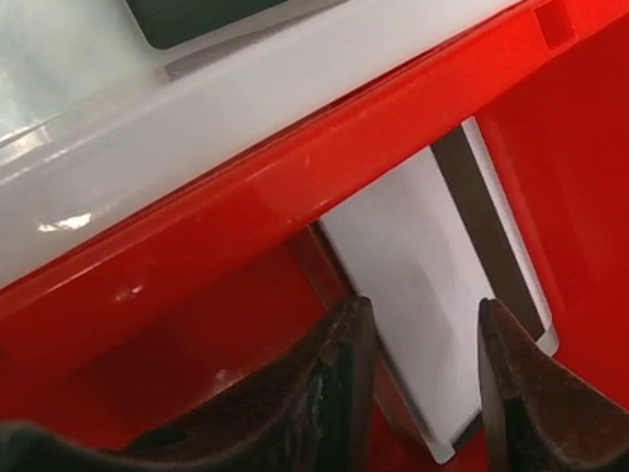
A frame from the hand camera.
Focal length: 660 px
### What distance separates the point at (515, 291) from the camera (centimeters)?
17.3 centimeters

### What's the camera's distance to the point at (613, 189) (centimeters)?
13.6 centimeters

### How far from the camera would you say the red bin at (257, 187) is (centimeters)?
8.0 centimeters

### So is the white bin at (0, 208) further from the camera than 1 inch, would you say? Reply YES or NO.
YES

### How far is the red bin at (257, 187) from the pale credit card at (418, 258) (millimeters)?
88 millimeters

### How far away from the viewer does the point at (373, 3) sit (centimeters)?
8.5 centimeters

